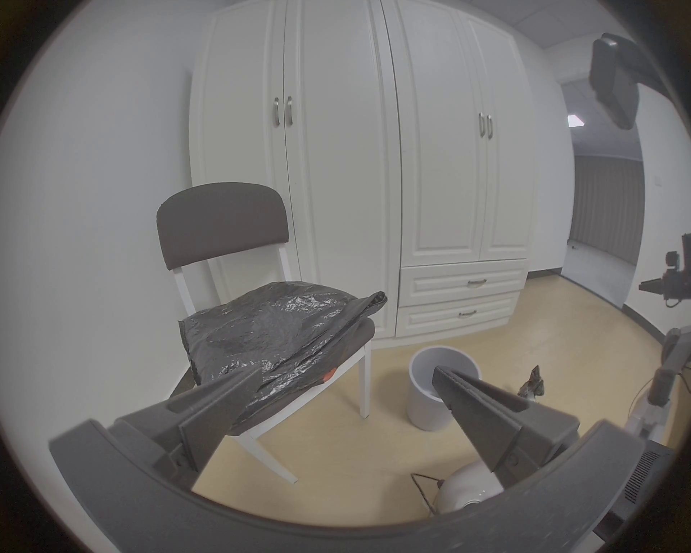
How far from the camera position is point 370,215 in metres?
0.654

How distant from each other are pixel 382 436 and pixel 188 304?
29.25 inches

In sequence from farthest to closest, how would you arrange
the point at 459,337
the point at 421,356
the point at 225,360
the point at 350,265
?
the point at 459,337, the point at 350,265, the point at 421,356, the point at 225,360

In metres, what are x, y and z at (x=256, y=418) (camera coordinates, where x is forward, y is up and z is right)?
(0.214, -0.204, -0.127)

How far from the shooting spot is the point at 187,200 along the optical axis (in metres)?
0.371

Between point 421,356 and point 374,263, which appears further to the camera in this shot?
point 374,263

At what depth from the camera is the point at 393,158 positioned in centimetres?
57.8

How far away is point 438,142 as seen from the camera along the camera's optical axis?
0.556 m

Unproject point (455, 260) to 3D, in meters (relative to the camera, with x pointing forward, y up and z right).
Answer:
(0.741, 0.073, 0.488)

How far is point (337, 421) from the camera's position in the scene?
22.69 inches

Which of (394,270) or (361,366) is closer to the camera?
(361,366)

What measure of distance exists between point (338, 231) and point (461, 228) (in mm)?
517

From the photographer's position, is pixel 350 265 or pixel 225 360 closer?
pixel 225 360

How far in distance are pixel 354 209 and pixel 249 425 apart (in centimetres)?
65.4

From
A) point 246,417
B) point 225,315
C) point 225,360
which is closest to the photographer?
point 246,417

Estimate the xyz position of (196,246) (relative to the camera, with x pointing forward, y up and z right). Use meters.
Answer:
(0.404, 0.080, -0.386)

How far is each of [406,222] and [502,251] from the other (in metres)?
0.553

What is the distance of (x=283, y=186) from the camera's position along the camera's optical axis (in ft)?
1.952

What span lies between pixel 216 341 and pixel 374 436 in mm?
587

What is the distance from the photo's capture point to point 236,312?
39.3cm

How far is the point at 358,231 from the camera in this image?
674 mm

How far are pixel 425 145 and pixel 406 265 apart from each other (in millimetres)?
468

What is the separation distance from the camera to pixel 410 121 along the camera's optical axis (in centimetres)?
52.4
